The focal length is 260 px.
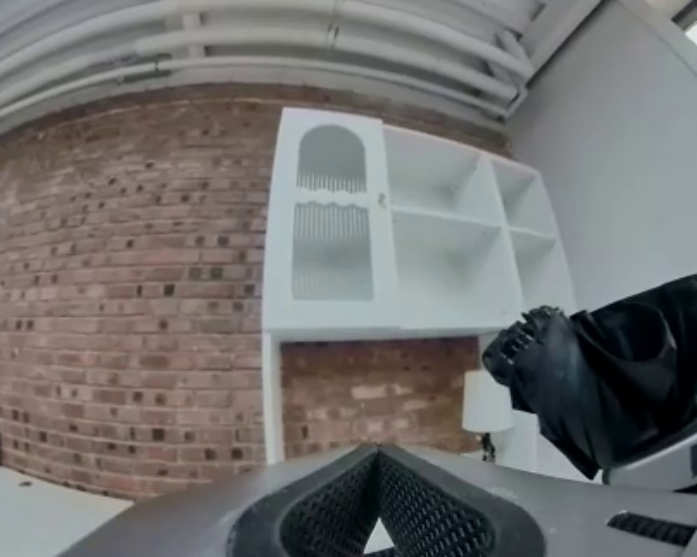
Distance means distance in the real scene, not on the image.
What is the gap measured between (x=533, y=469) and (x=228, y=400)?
3.078 feet

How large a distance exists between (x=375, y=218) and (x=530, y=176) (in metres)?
0.775

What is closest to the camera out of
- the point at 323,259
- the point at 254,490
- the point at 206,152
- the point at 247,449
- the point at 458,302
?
the point at 254,490

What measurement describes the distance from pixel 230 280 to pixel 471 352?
0.918 metres

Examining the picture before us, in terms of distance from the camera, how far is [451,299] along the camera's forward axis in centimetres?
89.3

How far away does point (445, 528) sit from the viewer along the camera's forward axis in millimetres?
54

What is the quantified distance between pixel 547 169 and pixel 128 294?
195.4cm

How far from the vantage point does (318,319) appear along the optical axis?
1.755 ft

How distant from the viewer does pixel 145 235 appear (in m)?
0.837

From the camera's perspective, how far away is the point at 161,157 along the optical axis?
3.113 ft

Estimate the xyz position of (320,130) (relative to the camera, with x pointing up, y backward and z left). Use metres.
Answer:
(0.424, -0.711, 0.085)

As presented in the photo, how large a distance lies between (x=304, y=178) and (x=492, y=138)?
1.359m

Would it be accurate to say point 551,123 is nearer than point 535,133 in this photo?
Yes

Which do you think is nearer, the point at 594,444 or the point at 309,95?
the point at 594,444

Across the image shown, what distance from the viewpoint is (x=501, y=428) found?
572 millimetres

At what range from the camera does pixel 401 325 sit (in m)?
0.565

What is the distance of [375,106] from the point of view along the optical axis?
4.131ft

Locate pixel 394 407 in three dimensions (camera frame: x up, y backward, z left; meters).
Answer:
(-0.435, -0.801, -0.151)

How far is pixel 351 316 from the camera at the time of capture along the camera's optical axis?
550 mm

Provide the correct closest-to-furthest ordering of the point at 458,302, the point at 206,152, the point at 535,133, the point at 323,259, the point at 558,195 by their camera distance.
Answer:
the point at 323,259 → the point at 458,302 → the point at 206,152 → the point at 558,195 → the point at 535,133

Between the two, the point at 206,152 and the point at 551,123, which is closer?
the point at 206,152

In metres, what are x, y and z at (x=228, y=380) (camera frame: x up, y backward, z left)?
(-0.308, -0.743, 0.380)

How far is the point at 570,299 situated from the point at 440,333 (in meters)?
0.518
